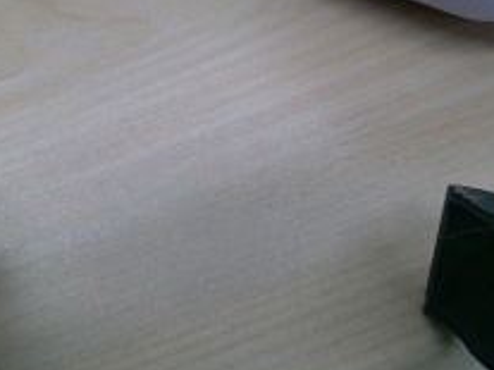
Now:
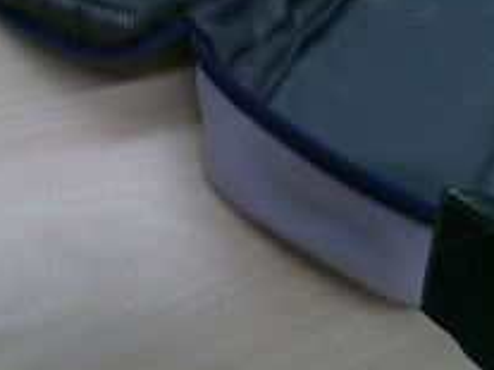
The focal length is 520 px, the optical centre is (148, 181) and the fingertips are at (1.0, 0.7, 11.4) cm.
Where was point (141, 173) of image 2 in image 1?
out of view
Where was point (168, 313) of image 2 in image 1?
[191, 68]
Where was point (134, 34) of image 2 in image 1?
out of view
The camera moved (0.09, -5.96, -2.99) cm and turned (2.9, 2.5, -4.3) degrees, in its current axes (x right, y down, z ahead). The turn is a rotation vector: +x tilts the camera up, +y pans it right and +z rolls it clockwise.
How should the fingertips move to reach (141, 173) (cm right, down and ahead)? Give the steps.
In image 1: out of view, so can't triangulate
Depth ≈ 17.9 cm
Right of the camera = (x - centre x) * depth / focal length = (141 - 148) * 17.9 / 520 = -0.2 cm
Down from the camera = (y - centre y) * depth / focal length = (173 - 181) * 17.9 / 520 = -0.3 cm
From the fingertips = (right, down, depth) - fingertips = (-0.2, -0.3, 17.9) - (1.0, 0.7, 11.4) = (-1.2, -1.0, 6.5) cm
Between the fingers? no
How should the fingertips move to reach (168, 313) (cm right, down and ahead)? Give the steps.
In image 1: (191, 68)
Lens distortion: small
Without the rotation = (191, 68) rotated by (-2.9, -2.5, 4.3) degrees = (175, 98)
Disparity in y = 98 - 313 = -215 px
Pixels from centre = 98 - 181 = -83 px
Depth = (focal length * move down - pixels from centre * move ahead) / disparity = (520 * (-5.96) - (-83) * (-2.99)) / (-215) = (-3099.2 - 248.17) / (-215) = -3347.37 / (-215) = 15.6 cm
Right of the camera = (x - centre x) * depth / focal length = (168 - 148) * 15.6 / 520 = 0.6 cm
Down from the camera = (y - centre y) * depth / focal length = (313 - 181) * 15.6 / 520 = 4.0 cm
From the fingertips = (right, down, depth) - fingertips = (0.6, 4.0, 15.6) - (1.0, 0.7, 11.4) = (-0.4, 3.3, 4.2) cm
Between the fingers? no
